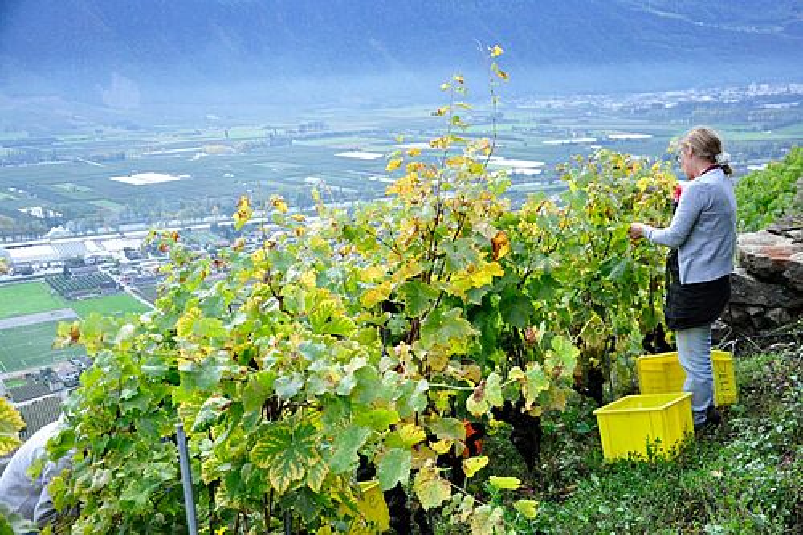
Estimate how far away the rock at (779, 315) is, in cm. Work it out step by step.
Edge pixels: (765, 316), (790, 316)
Real size: about 17.8 cm
Size in pixels = 790 - 765 = 25 px
Focal length: about 950 px
Distance from the camera = focal length * real size / size in pixels = 950 * 17.8 / 25 = 676.4 cm
